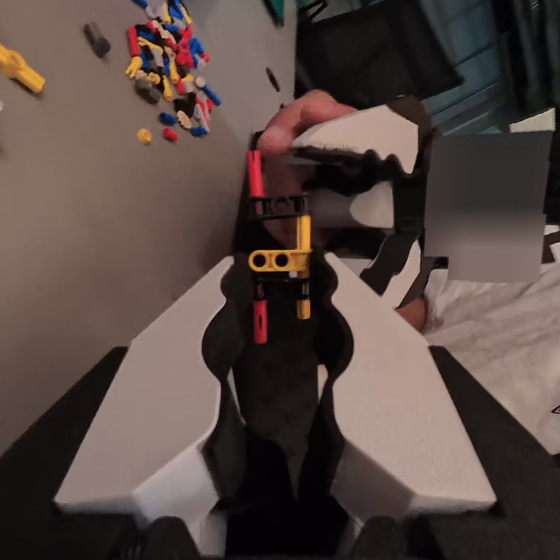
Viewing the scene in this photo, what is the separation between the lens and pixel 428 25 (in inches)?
49.35

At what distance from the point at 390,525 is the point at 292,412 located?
0.187m

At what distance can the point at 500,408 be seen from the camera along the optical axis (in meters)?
0.079

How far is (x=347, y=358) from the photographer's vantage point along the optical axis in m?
0.090

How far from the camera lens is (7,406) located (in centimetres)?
12.4

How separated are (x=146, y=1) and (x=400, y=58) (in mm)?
1114

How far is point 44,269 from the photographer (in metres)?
0.155

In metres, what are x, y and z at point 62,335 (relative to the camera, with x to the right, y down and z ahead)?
(-0.081, 0.022, 0.151)

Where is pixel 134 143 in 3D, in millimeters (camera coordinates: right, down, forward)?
(-84, -76, 239)

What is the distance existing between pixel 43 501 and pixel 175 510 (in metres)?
0.020

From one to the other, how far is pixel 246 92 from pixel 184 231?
0.899 feet

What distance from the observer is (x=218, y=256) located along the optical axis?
0.275 meters

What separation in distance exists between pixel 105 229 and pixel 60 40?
0.349 ft

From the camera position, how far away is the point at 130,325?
0.182m

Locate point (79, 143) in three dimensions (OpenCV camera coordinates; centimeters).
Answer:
(-9.6, -6.4, 20.0)

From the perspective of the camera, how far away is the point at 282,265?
14.7 centimetres

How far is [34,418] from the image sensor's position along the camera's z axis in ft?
0.425
